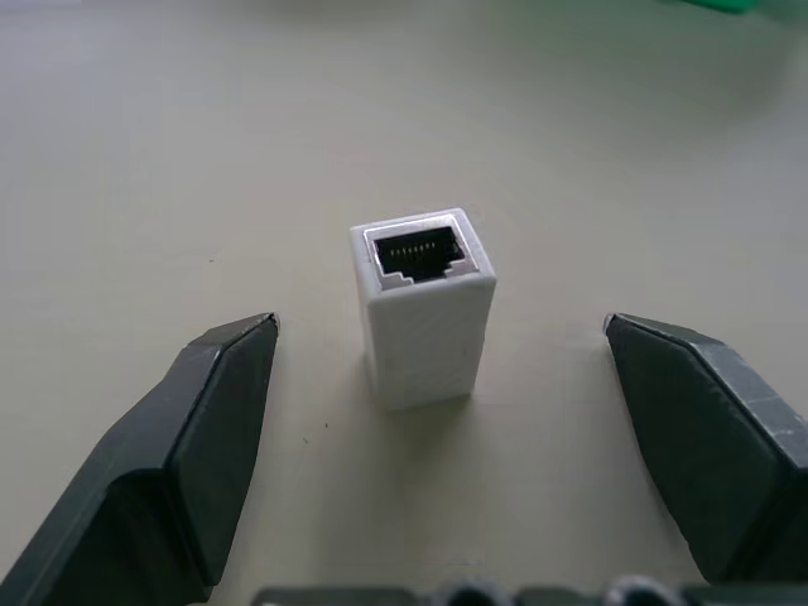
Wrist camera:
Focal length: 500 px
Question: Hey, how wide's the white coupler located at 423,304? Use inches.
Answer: 0.8 in.

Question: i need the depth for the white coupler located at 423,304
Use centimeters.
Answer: 8.0 cm.

